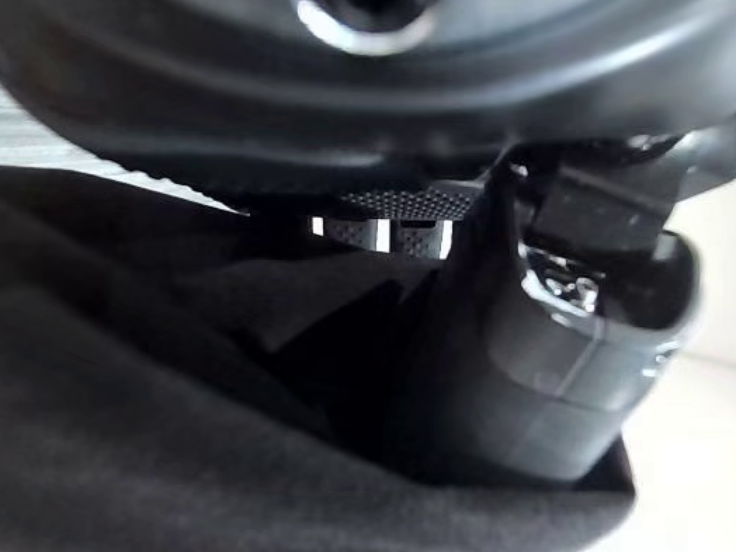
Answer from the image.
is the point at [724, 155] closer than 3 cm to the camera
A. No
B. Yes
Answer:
A.
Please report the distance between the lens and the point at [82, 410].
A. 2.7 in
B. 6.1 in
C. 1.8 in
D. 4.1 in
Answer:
A.
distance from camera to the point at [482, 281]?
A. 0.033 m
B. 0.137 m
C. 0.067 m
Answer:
C.
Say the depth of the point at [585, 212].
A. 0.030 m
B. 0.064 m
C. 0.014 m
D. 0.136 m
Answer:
B.
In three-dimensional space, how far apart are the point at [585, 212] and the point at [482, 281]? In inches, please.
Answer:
0.7 in
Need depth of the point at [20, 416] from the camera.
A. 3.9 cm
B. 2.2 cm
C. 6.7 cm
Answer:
C.
